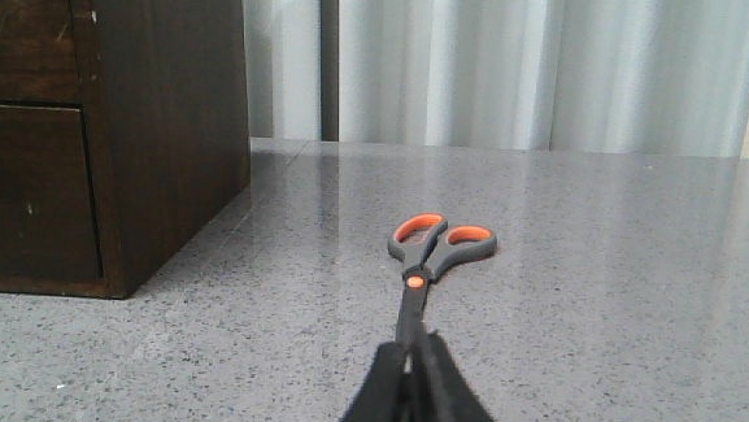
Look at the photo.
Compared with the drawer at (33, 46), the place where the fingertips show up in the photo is lower.
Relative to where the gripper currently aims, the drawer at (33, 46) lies 19.3 cm to the left and 3.5 cm up.
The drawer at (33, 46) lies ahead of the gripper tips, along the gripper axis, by 23.8 cm.
